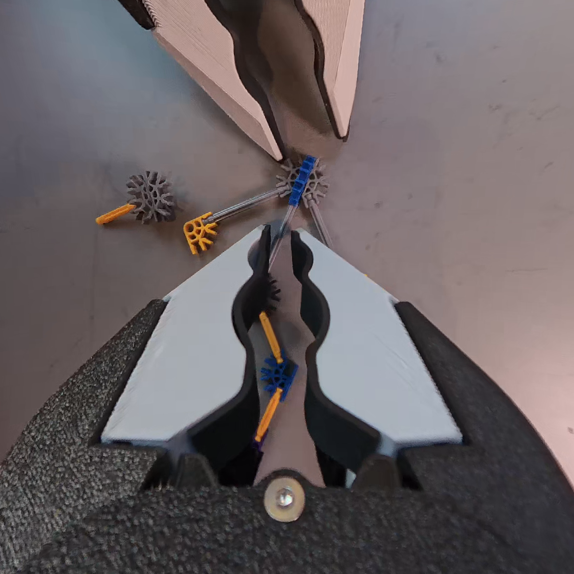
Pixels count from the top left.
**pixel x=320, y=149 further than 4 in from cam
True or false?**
true

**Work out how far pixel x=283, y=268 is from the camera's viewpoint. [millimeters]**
159 mm.

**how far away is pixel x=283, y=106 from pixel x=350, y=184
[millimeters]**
Roughly 46 mm.

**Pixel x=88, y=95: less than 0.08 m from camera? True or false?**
false

